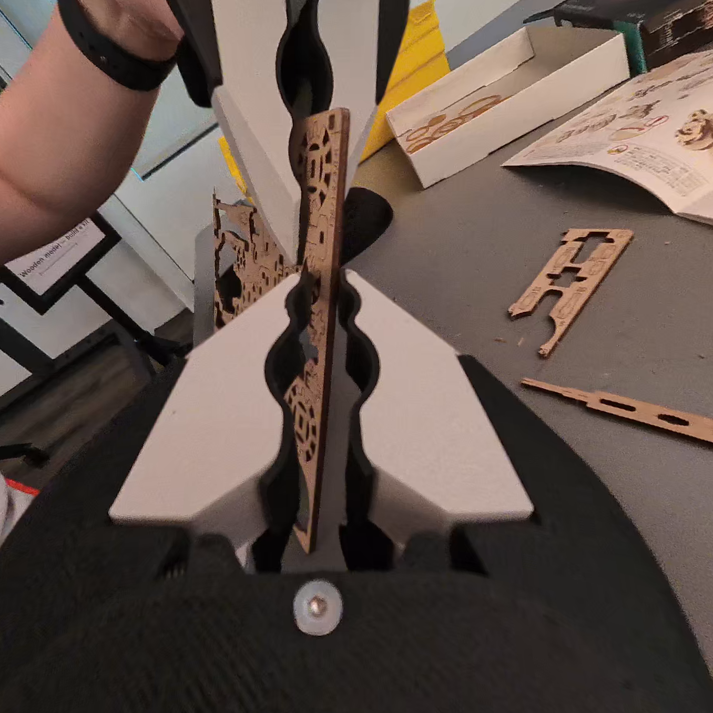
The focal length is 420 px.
**Question:** Which is nearer to the camera, would you say: pixel (150, 421) or pixel (225, 108)? Answer in a sentence.
**Answer:** Looking at pixel (150, 421) and pixel (225, 108), the camera sits closer to pixel (150, 421).

**Question:** Say the depth of pixel (659, 115). Give it in cm. Answer in a sentence.
**Answer:** Pixel (659, 115) lies at roughly 23.2 cm from the camera.

**Question:** What's the camera's distance to pixel (686, 348)? Give it in cm. Answer in a sentence.
**Answer:** The distance from the camera to pixel (686, 348) is 16.2 cm.

**Question:** Could you check if pixel (543, 145) is closer to the camera than 17 cm? (yes/no)
**Answer:** no

**Question:** What's the range from the camera to pixel (521, 327)? Give it in cm. Answer in a sentence.
**Answer:** The distance from the camera to pixel (521, 327) is 20.6 cm.

**Question:** Is pixel (272, 51) less than 6 cm from the camera? (yes/no)
**Answer:** no

**Question:** what's the real distance pixel (150, 421) to pixel (225, 108)
Give it in cm. Answer in a sentence.
**Answer:** Pixel (225, 108) lies at a distance from pixel (150, 421) of about 10.6 cm.

